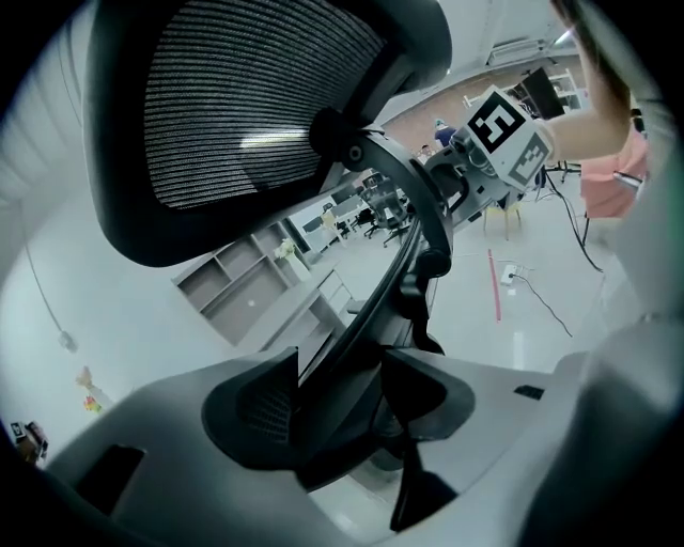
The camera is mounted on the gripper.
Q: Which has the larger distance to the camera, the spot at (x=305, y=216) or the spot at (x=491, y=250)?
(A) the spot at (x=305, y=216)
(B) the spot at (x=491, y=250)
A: A
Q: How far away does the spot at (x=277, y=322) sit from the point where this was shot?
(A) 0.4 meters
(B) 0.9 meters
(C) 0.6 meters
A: B
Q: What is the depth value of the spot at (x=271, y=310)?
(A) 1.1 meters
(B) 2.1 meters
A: A
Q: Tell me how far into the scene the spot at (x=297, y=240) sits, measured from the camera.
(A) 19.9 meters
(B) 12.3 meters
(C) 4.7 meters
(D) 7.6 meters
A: C
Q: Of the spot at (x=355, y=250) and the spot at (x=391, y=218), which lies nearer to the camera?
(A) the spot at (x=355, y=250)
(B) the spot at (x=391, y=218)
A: B
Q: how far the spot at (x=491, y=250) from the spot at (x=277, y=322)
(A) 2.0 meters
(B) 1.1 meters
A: A
